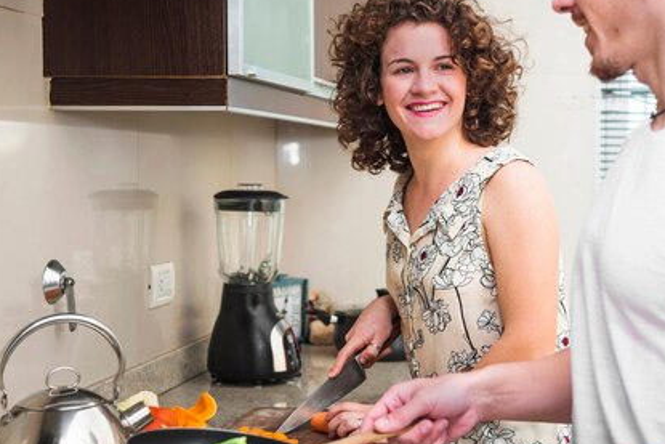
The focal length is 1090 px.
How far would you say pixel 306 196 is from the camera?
3.00 metres

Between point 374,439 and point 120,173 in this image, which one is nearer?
point 374,439

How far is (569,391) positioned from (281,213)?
1392mm

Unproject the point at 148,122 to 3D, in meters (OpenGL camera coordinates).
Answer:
(-0.37, 0.20, -2.21)

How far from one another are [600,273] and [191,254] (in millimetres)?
1585

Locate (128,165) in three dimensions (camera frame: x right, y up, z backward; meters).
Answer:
(-0.39, 0.11, -2.13)

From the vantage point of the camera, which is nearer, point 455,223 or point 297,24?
point 455,223

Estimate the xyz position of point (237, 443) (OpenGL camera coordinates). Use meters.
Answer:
(-0.11, -0.25, -1.24)

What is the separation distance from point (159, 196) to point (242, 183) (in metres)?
0.41

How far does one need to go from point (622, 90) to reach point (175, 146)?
1208 millimetres

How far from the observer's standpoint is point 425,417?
4.17ft

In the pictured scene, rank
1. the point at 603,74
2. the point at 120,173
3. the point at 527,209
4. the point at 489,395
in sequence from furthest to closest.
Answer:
the point at 120,173 → the point at 527,209 → the point at 489,395 → the point at 603,74

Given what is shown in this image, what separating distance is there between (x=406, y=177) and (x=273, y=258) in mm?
592

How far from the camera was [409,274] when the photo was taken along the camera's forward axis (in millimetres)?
1793

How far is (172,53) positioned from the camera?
1782mm

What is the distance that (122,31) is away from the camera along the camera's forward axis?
70.6 inches

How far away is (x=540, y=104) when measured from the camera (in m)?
2.81

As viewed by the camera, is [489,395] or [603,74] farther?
[489,395]

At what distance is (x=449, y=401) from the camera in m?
1.26

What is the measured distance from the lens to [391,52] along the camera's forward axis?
1.87 metres

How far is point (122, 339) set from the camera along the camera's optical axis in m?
2.12

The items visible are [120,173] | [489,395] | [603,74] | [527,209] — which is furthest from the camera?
[120,173]

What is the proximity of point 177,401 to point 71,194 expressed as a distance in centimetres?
53
